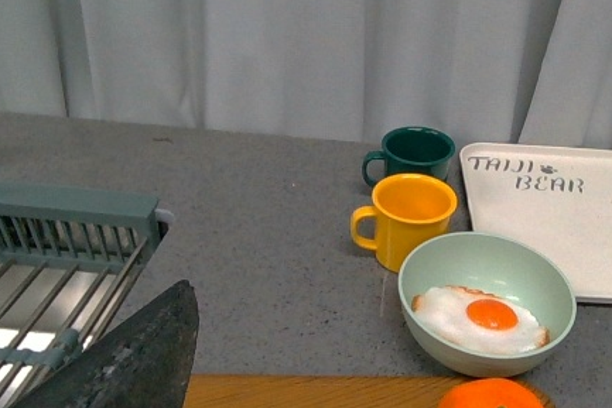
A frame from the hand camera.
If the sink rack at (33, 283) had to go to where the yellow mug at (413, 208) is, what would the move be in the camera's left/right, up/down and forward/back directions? right by 15.0in, up by 3.0in, back by 1.0in
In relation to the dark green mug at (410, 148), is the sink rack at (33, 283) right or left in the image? left
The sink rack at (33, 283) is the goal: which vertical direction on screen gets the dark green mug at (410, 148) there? down
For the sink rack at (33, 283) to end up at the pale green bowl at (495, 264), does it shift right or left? right
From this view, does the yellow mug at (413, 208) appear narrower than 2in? no
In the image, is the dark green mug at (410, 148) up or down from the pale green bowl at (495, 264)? up
